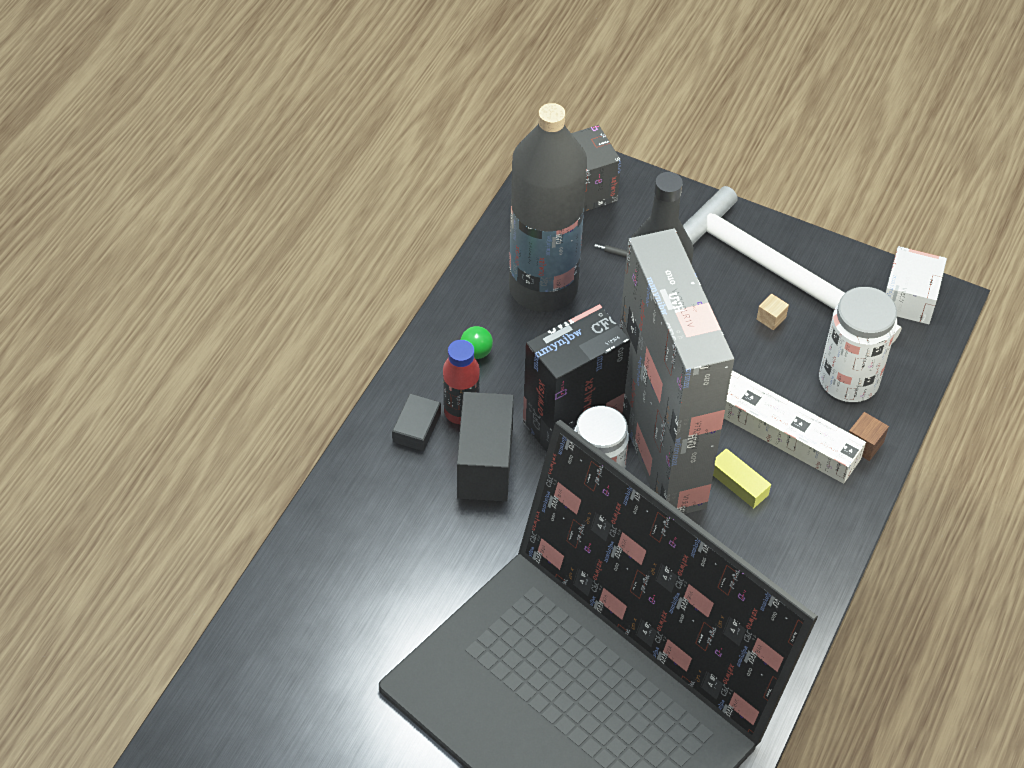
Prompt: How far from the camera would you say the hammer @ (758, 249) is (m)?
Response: 2.48 m

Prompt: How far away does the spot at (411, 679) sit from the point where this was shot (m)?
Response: 2.12 m

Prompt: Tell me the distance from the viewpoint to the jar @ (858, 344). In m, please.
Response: 2.27 m

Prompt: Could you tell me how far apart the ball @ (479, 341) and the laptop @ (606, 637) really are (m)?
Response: 0.42 m

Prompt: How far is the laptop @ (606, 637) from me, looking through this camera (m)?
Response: 2.16 m

